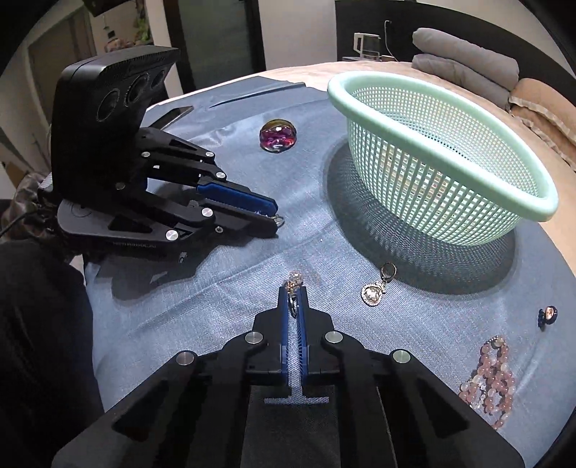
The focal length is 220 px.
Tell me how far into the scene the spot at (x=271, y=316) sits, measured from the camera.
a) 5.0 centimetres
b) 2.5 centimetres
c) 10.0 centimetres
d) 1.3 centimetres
c) 10.0 centimetres
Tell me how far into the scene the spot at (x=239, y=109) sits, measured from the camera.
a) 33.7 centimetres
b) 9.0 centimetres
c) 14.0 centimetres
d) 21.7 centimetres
a) 33.7 centimetres
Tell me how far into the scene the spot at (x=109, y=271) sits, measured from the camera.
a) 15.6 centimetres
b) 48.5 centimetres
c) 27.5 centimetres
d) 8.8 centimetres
a) 15.6 centimetres
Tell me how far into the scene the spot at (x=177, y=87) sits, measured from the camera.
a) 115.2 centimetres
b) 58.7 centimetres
a) 115.2 centimetres
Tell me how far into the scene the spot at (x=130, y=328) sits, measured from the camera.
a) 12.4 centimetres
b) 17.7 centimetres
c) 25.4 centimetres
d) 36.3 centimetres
a) 12.4 centimetres
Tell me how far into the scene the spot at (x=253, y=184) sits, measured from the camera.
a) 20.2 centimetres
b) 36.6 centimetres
a) 20.2 centimetres
